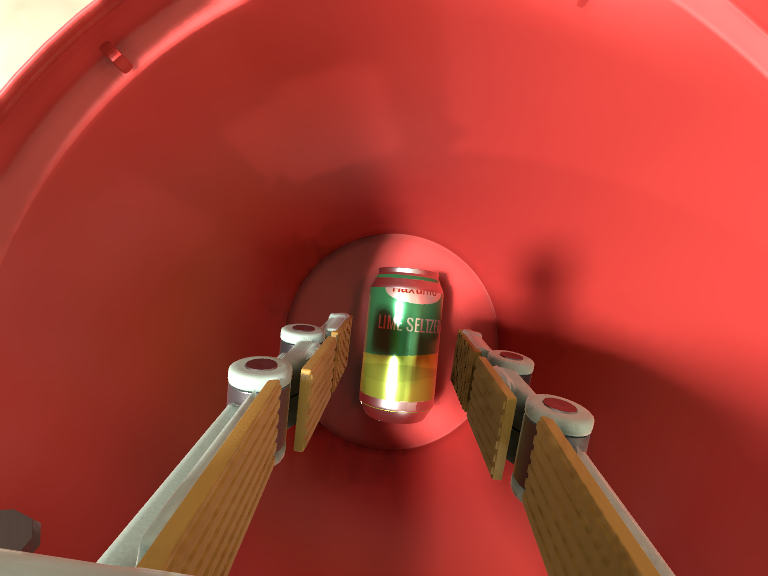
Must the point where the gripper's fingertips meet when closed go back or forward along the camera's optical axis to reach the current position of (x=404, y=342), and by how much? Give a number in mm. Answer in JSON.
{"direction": "forward", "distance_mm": 80}

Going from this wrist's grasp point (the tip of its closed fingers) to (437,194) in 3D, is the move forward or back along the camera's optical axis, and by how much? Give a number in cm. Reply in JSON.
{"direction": "forward", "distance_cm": 5.8}

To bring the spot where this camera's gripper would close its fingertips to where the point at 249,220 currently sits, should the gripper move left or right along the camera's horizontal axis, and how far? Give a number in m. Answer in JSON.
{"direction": "left", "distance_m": 0.079}

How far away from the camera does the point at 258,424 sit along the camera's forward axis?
0.094 metres

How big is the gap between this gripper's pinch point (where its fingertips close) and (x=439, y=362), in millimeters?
157

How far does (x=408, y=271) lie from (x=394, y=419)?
0.115 m

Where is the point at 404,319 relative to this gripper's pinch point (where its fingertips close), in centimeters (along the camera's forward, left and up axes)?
(8.1, -0.6, 1.5)

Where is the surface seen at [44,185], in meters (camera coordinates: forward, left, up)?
(0.089, 0.084, 0.025)

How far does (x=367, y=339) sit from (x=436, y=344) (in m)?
0.056

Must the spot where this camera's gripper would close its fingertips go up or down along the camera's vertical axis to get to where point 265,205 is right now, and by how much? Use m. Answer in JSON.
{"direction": "up", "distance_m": 0.082}

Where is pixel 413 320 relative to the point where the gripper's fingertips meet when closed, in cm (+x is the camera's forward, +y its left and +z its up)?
(8.2, -1.3, 1.5)

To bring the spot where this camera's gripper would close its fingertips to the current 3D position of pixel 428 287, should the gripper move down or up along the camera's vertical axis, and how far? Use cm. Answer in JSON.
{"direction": "up", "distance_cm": 4.0}

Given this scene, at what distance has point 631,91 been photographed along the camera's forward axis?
132 mm

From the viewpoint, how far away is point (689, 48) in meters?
0.113

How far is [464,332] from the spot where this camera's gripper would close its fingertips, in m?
0.041

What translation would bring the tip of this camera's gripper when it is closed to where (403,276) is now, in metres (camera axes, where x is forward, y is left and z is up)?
(0.088, -0.006, 0.049)

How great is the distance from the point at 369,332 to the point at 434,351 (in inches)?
2.14

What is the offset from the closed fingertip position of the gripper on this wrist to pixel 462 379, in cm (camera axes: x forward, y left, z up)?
(-0.6, -3.1, -0.8)

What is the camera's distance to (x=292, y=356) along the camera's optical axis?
0.470ft

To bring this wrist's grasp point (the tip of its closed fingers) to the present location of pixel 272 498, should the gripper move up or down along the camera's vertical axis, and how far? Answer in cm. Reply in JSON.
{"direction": "down", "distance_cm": 8.3}
